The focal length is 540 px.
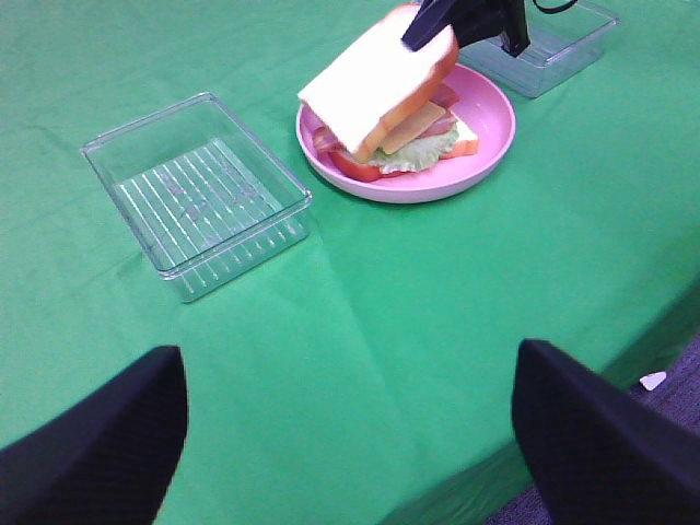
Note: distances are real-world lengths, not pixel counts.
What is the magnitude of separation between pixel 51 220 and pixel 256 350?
0.247m

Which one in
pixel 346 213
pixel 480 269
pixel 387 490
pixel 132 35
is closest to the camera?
pixel 387 490

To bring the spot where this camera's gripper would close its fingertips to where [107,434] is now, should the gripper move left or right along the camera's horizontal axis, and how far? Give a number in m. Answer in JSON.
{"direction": "left", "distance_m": 0.037}

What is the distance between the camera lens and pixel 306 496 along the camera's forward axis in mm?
336

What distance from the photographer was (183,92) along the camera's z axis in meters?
0.622

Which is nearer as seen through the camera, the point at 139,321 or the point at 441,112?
the point at 139,321

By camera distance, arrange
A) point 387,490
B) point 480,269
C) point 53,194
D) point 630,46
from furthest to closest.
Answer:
point 630,46
point 53,194
point 480,269
point 387,490

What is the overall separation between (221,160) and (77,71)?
10.44 inches

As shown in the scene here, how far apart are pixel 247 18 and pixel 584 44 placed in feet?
1.390

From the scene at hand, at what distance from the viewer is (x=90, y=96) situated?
0.625 meters

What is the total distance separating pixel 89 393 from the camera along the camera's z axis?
38.7cm

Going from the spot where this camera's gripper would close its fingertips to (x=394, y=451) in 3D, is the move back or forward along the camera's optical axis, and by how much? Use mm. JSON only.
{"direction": "forward", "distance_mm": 230}

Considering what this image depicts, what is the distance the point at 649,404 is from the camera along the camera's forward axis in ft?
3.857

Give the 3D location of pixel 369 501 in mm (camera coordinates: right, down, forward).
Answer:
(13, 161, 332)

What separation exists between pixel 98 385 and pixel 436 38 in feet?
1.219

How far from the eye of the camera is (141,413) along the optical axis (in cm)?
9.6

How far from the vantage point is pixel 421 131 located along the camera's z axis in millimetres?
501

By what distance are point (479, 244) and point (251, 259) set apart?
0.192 m

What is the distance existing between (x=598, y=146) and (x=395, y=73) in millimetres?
223

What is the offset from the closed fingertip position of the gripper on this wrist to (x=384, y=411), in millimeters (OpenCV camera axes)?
(25, 86, 247)

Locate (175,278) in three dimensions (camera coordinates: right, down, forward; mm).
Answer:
(-128, 30, 401)

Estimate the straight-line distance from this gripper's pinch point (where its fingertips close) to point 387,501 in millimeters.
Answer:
249

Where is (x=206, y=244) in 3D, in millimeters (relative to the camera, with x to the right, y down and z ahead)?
(-123, 5, 470)

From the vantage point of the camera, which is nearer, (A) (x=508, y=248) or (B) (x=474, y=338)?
(B) (x=474, y=338)

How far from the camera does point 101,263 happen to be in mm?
464

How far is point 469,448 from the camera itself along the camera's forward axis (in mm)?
352
